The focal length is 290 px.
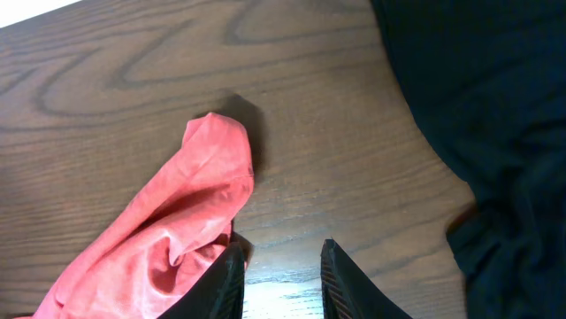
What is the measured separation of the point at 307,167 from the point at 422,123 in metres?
0.10

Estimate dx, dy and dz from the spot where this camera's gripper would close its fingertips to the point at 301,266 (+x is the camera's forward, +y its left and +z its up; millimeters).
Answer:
(163, -19, -62)

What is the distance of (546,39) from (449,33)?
7.0cm

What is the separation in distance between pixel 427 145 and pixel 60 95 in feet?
1.28

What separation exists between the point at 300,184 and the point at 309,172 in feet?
0.05

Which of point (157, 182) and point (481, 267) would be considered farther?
point (157, 182)

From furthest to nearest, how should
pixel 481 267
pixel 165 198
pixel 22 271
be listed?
pixel 22 271, pixel 165 198, pixel 481 267

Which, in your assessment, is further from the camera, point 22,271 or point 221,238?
point 22,271

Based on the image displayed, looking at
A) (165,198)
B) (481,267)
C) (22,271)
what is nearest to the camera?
(481,267)

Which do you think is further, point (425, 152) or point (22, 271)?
point (22, 271)

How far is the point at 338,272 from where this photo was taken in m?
0.07

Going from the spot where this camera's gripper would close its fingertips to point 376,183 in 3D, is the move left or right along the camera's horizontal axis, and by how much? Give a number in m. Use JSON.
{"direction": "right", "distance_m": 0.084}

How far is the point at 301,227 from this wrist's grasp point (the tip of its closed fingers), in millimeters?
169

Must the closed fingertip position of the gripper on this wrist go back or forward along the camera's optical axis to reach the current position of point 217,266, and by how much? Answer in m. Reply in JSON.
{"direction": "back", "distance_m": 0.021}

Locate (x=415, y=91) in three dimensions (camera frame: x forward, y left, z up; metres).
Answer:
(0.245, -0.116, 0.057)

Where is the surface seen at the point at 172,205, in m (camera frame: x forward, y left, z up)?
(0.267, 0.101, -0.044)

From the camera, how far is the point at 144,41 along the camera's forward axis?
0.31 metres

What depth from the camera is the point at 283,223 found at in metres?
0.26

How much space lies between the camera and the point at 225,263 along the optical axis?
75 mm

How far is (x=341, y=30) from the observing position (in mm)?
265

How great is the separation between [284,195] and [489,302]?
0.18m

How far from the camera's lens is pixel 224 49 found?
0.944 feet

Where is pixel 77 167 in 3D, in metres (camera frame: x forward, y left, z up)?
(0.314, 0.224, -0.010)

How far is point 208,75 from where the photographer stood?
289 millimetres

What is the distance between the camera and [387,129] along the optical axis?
25.1 centimetres

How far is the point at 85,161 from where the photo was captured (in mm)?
313

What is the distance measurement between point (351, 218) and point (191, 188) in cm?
14.7
